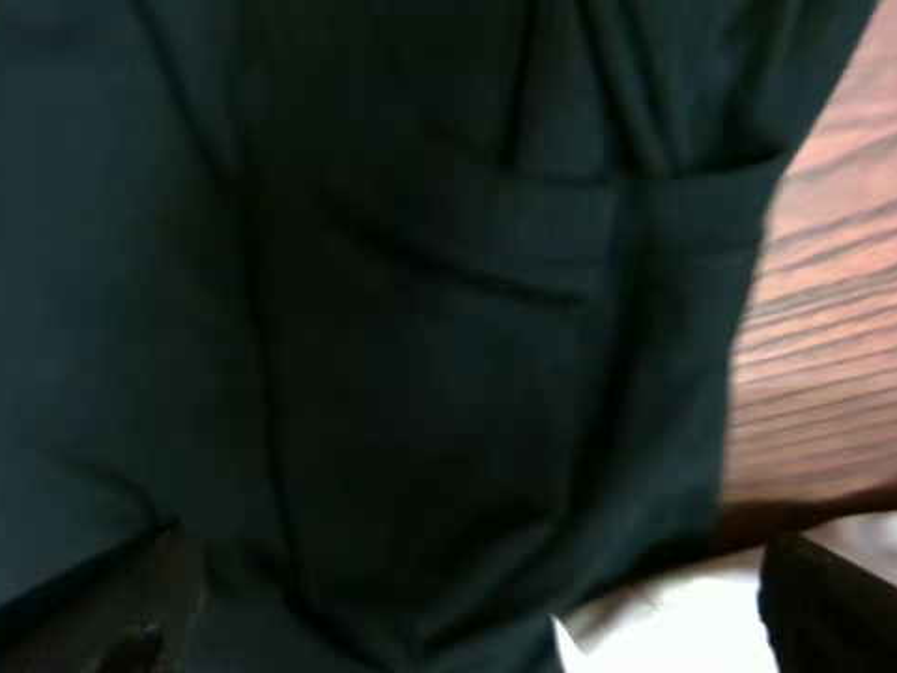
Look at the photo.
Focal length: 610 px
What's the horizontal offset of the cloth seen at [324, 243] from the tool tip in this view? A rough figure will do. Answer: 0.05 meters left.
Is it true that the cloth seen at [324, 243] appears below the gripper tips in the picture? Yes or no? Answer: No.
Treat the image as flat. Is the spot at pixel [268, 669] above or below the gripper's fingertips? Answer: Below.
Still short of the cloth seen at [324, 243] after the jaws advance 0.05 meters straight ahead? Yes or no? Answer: Yes.
